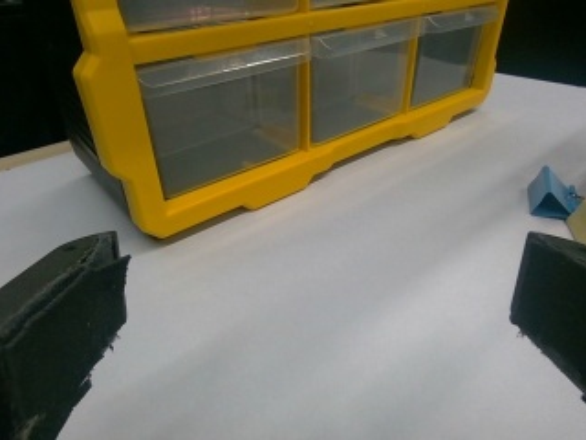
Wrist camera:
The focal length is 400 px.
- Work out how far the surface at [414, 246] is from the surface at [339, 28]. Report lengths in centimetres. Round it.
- Just about 16 centimetres.
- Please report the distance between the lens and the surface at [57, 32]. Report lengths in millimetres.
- I'd estimate 221 millimetres.
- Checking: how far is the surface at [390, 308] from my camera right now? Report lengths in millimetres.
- Somewhere near 208 millimetres.
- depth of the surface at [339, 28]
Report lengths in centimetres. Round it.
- Its depth is about 27 centimetres.
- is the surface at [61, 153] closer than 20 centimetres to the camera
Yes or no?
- No.
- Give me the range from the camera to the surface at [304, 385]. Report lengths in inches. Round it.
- That's 7 inches.
